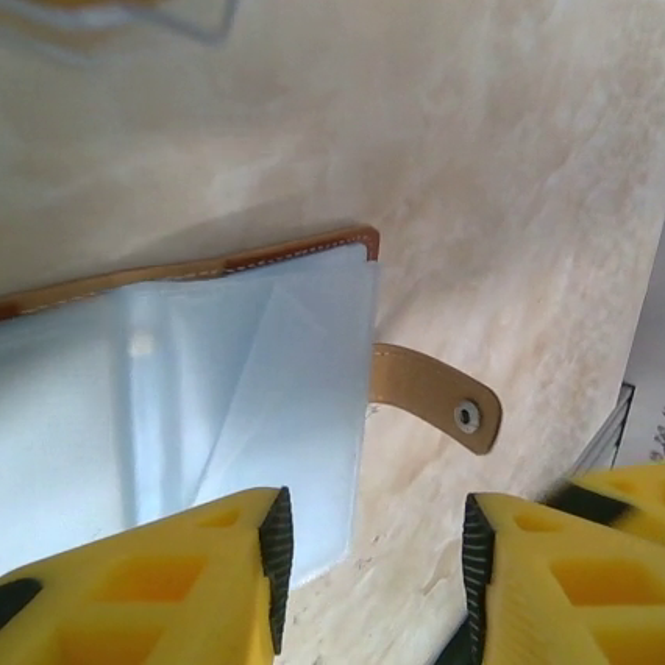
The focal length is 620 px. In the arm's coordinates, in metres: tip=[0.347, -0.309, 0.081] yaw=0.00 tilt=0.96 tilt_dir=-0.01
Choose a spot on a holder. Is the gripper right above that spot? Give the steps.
Holder: pixel (120, 401)
Where the gripper would land: (151, 394)
Gap right in the picture ≈ -0.007 m
Gap up in the picture ≈ 0.002 m
Picture right, in the arm's axes = (cos(yaw), sin(yaw)) = (cos(0.00), sin(0.00)) = (1.000, 0.000)
Picture up, in the arm's axes = (-sin(yaw), cos(yaw)) = (0.000, 1.000)
Move = gap right × picture right + gap up × picture up = -0.007 × (1.000, 0.000) + 0.002 × (0.000, 1.000) = (-0.007, 0.002) m
Target = tip + move = (0.347, -0.309) + (-0.007, 0.002) = (0.340, -0.307) m
Distance to move = √((-0.007)² + 0.002²) = 0.007 m
Lined up (within 0.02 m)? 0.007 < 0.02, so yes
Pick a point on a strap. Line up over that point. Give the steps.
Strap: pixel (430, 395)
Where the gripper would land: (151, 394)
Gap right in the picture ≈ 0.078 m
Gap up in the picture ≈ -0.038 m
Picture right, in the arm's axes = (cos(yaw), sin(yaw)) = (cos(0.00), sin(0.00)) = (1.000, 0.000)
Picture up, in the arm's axes = (-sin(yaw), cos(yaw)) = (0.000, 1.000)
Move = gap right × picture right + gap up × picture up = 0.078 × (1.000, 0.000) + (-0.038) × (0.000, 1.000) = (0.078, -0.038) m
Target = tip + move = (0.347, -0.309) + (0.078, -0.038) = (0.425, -0.347) m
Distance to move = √(0.078² + (-0.038)²) = 0.087 m
Lined up before the move (within 0.02 m)? 0.087 ≥ 0.02, so no
